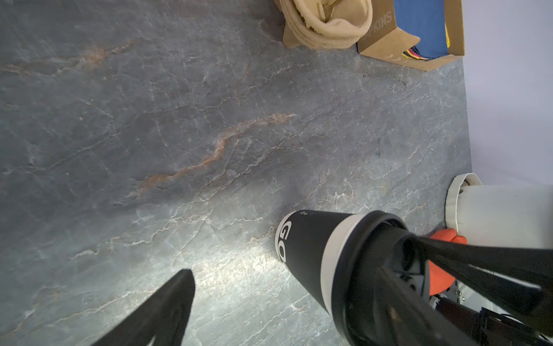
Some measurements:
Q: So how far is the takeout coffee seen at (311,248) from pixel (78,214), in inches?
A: Approximately 7.0in
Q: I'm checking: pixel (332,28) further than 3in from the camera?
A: Yes
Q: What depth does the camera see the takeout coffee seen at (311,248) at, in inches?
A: Approximately 5.9in
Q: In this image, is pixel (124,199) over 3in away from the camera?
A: Yes
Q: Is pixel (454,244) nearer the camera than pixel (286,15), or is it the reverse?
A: Pixel (454,244)
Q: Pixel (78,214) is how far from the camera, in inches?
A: Approximately 5.7in
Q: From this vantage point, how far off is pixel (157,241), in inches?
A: Approximately 6.6in
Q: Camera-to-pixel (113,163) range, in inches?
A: Approximately 6.1in
